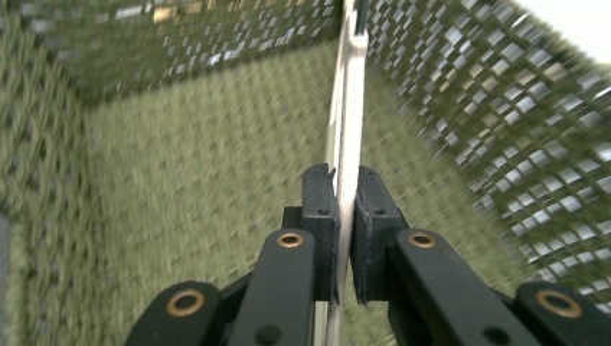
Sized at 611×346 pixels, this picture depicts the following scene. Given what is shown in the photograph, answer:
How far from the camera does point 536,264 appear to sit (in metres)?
0.197

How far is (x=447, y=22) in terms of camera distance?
0.194 m

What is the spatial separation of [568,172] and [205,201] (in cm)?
21.6

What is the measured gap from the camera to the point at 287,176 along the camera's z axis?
23.4 centimetres

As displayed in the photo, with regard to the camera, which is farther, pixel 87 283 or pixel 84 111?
pixel 84 111

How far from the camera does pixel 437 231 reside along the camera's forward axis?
215mm

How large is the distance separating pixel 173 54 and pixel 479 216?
27.0 centimetres

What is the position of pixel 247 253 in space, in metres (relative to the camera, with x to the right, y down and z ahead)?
(-0.038, 0.052, 0.204)

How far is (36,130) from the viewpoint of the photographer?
0.575 feet

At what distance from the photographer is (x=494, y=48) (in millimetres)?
170

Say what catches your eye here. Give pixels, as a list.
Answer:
- cream plastic hanger [349,136]

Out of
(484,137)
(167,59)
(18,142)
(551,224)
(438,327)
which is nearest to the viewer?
(438,327)

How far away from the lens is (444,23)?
19.7 centimetres

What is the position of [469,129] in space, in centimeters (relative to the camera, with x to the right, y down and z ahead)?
(11.1, -3.0, 21.1)

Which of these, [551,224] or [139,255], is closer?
[551,224]

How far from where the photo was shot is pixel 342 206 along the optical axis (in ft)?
0.290

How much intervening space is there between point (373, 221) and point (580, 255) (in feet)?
0.540

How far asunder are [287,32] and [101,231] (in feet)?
0.730
